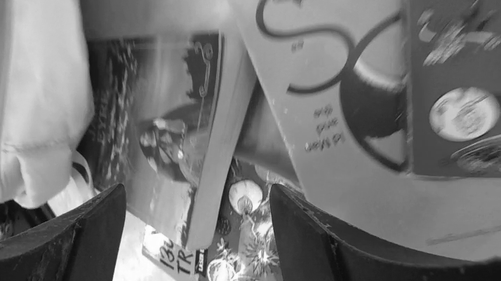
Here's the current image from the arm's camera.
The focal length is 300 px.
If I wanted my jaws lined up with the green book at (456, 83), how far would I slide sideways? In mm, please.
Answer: right 115
